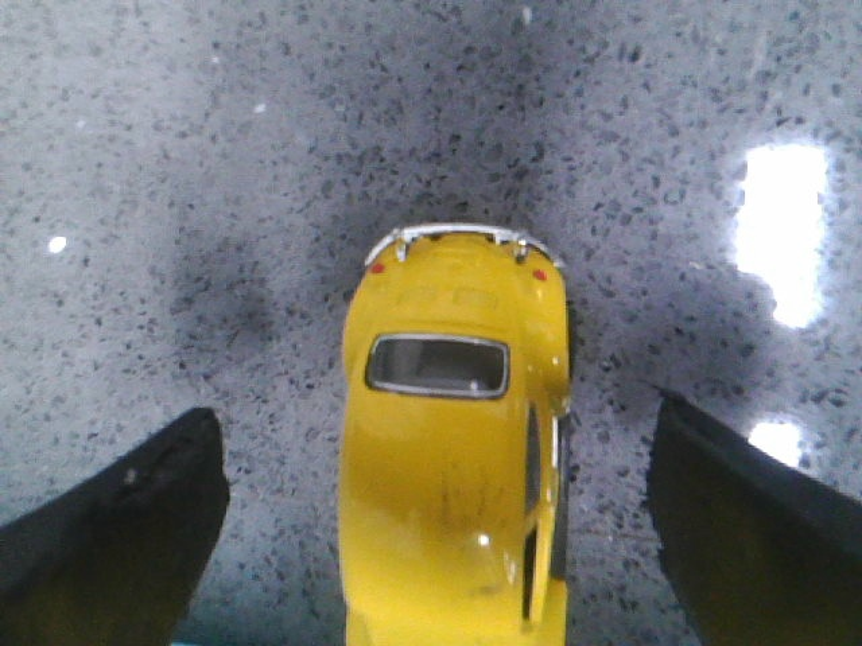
Prompt: Please estimate the fingertips' distance from the yellow beetle.
Response: 0.9 cm

